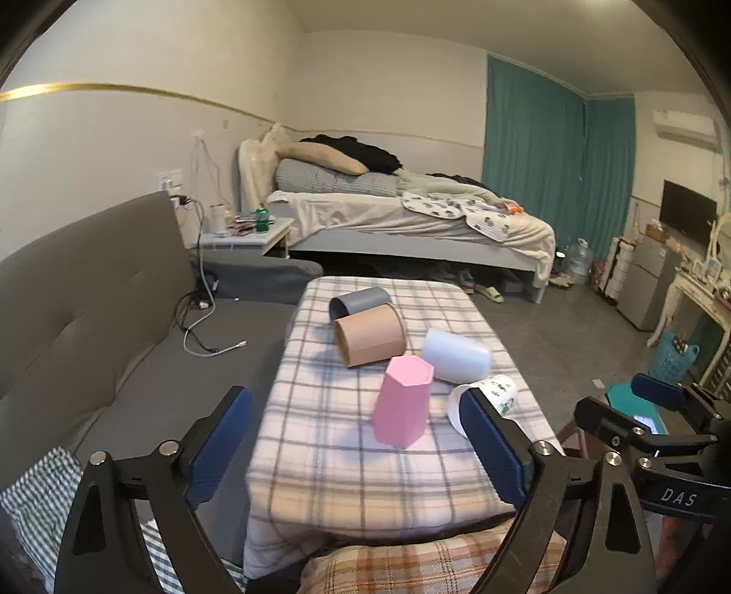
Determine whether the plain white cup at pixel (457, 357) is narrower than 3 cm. No.
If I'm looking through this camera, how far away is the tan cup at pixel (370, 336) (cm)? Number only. 39.6
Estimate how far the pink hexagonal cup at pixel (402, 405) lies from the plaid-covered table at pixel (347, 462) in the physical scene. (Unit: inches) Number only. 3.6
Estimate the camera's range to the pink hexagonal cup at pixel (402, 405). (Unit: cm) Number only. 27.6
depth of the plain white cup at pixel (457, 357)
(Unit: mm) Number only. 370
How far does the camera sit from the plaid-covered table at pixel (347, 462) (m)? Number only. 0.283
